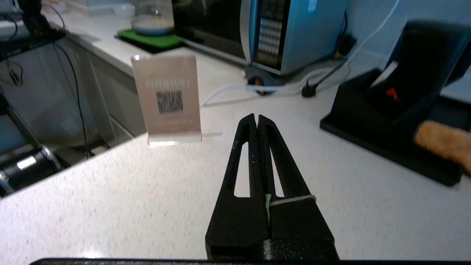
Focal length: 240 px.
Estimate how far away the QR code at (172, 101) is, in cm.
42.0
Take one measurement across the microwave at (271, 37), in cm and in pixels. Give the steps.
Real size ≈ 54.0 cm
Endpoints: (178, 37), (337, 37)
Apparent size = 337 - 178 = 159 px
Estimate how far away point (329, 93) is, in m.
0.624
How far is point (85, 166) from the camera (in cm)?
39.6
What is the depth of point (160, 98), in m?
0.413
